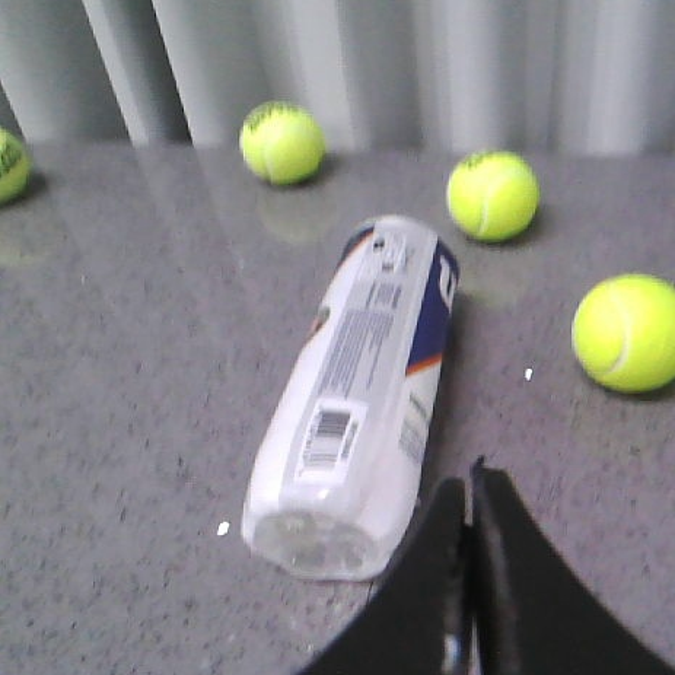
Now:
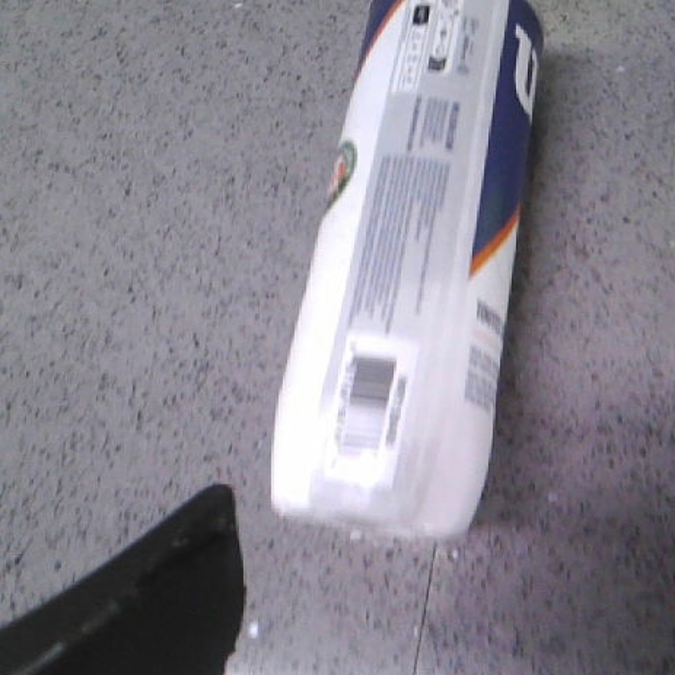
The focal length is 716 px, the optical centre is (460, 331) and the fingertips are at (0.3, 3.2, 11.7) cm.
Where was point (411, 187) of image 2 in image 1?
[367, 325]
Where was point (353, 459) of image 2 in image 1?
[316, 469]
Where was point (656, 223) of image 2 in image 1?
[541, 386]
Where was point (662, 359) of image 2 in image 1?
[548, 465]
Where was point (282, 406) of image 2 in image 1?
[262, 448]
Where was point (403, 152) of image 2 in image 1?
[362, 308]
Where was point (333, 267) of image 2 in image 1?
[308, 367]
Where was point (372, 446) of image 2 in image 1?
[330, 460]
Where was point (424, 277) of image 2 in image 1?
[374, 371]
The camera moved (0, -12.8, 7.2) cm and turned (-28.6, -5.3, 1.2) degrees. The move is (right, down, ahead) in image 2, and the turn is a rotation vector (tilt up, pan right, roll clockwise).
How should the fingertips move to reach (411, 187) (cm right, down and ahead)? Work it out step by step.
Match in image 1: (367, 325)
Lens distortion: small
Without the rotation = (367, 325) rotated by (28.6, 5.3, -1.2) degrees = (422, -64)
Disparity in y = -64 - 187 = -251 px
Pixels from centre = -64 - 331 = -395 px
Depth = (focal length × move down - pixels from centre × move ahead) / disparity = (716 × (-12.8) - (-395) × 7.2) / (-251) = (-9164.8 - (-2844)) / (-251) = -6320.8 / (-251) = 25.2 cm
Right of the camera = (x - centre x) × depth / focal length = (411 - 460) × 25.2 / 716 = -1.7 cm
Down from the camera = (y - centre y) × depth / focal length = (187 - 331) × 25.2 / 716 = -5.1 cm
Offset = (right, down, depth) - fingertips = (-1.7, -5.1, 25.2) - (0.3, 3.2, 11.7) = (-2.0, -8.3, 13.5) cm
Between the fingers? no
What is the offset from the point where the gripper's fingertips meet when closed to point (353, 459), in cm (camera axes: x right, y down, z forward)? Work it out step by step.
Match in image 1: (316, 469)
Lens distortion: small
Without the rotation = (316, 469) rotated by (28.6, 5.3, -1.2) degrees = (381, 105)
Disparity in y = 105 - 459 = -354 px
Pixels from centre = 105 - 331 = -226 px
Depth = (focal length × move down - pixels from centre × move ahead) / disparity = (716 × (-12.8) - (-226) × 7.2) / (-354) = (-9164.8 - (-1627.2)) / (-354) = -7537.6 / (-354) = 21.3 cm
Right of the camera = (x - centre x) × depth / focal length = (353 - 460) × 21.3 / 716 = -3.2 cm
Down from the camera = (y - centre y) × depth / focal length = (459 - 331) × 21.3 / 716 = 3.8 cm
Offset = (right, down, depth) - fingertips = (-3.2, 3.8, 21.3) - (0.3, 3.2, 11.7) = (-3.5, 0.6, 9.6) cm
Between the fingers? no
